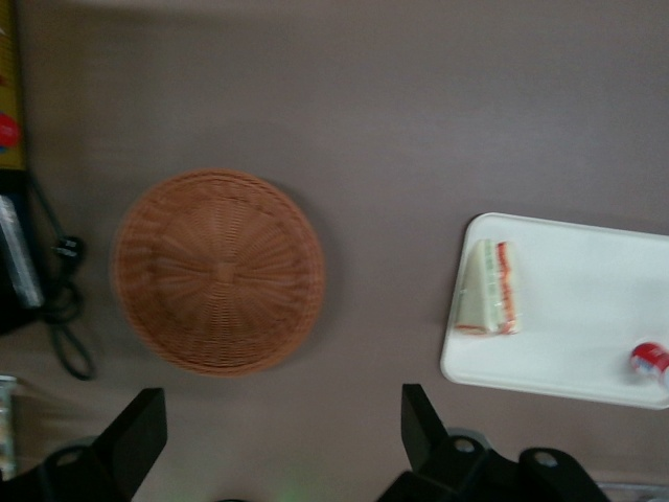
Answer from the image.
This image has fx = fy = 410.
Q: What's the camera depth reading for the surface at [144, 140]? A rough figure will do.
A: around 583 millimetres
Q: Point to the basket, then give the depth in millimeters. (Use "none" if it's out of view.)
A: [218, 272], 600 millimetres
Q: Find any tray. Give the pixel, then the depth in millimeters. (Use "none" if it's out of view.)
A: [586, 314], 611 millimetres
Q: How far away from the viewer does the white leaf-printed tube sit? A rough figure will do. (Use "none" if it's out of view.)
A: none
